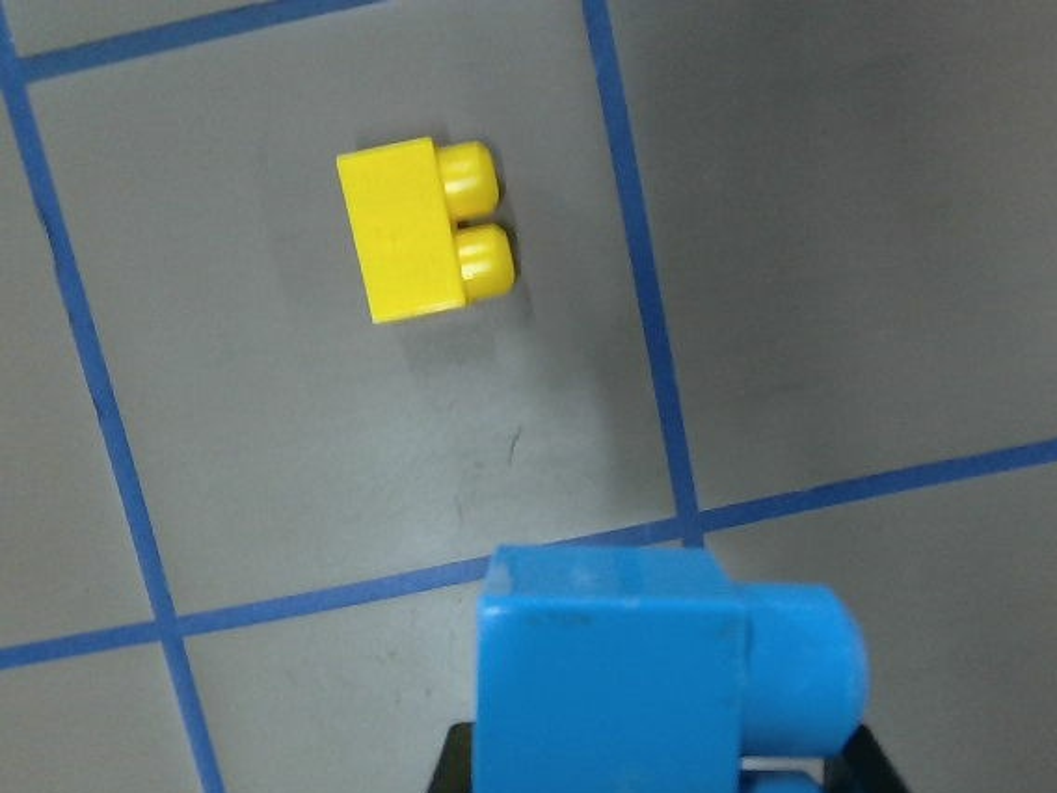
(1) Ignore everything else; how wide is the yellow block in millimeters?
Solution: 54 mm
